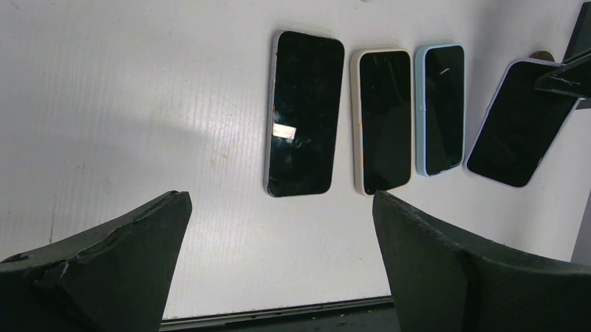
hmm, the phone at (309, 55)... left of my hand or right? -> Right.
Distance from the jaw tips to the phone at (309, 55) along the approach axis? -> 0.166 meters.
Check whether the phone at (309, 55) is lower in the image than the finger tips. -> No.
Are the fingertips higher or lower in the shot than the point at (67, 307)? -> Higher.
